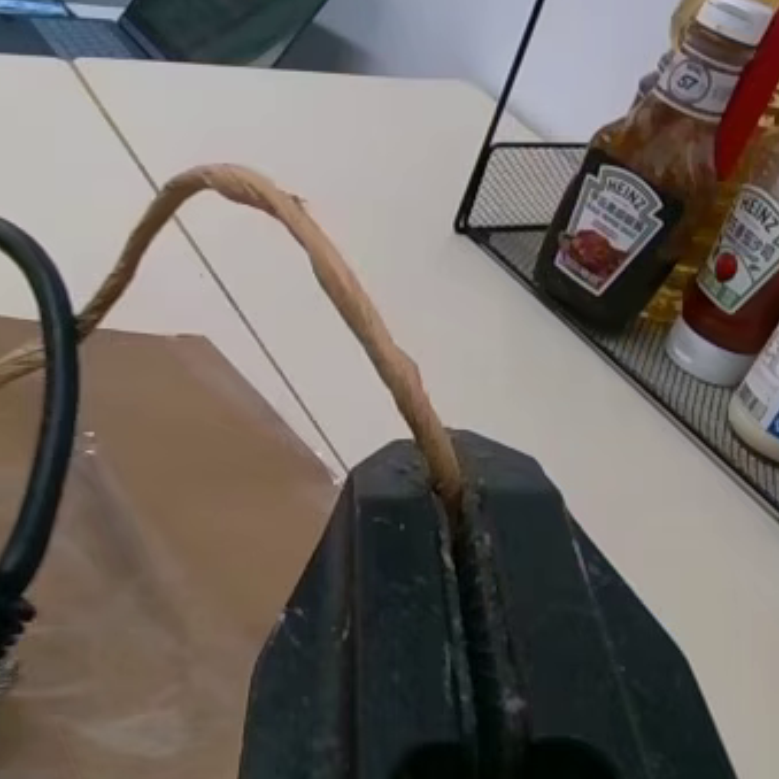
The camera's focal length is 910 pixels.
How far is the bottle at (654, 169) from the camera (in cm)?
47.0
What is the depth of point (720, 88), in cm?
46.1
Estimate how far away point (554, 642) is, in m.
0.064
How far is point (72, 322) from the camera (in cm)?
13.2
